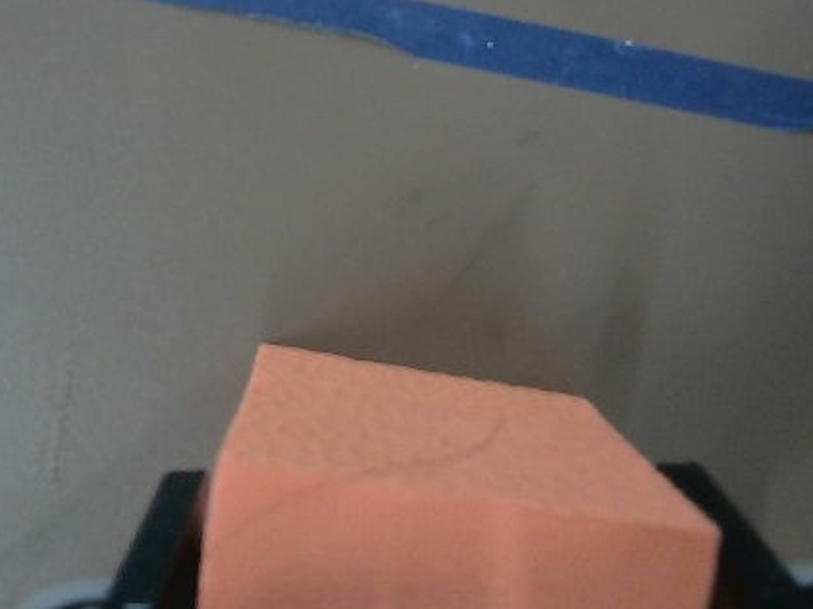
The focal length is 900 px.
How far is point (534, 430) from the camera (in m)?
0.135
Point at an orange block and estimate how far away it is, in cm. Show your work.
Pixel: (393, 503)
Edges: (210, 492), (677, 492)
Size in the image = 677 - 210 = 467 px
Real size ≈ 5.9 cm
Distance = focal length * real size / size in the image = 900 * 5.9 / 467 = 11.4 cm
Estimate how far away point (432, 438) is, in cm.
12.3
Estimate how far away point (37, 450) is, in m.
0.160
